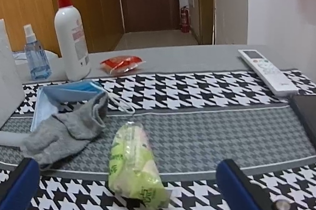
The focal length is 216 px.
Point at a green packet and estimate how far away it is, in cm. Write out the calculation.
Position in the image: (135, 168)
Edges: (107, 180), (154, 161)
Apparent size = √((154 - 107)² + (180 - 161)²) = 51 px
Actual size ≈ 4.3 cm
Distance = focal length × actual size / apparent size = 216 × 4.3 / 51 = 18.2 cm
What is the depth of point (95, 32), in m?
2.244
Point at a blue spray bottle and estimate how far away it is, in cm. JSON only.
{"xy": [36, 56], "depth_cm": 43.8}
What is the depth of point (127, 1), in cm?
355.8
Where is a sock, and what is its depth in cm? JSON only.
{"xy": [71, 133], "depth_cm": 25.8}
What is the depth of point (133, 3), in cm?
356.0
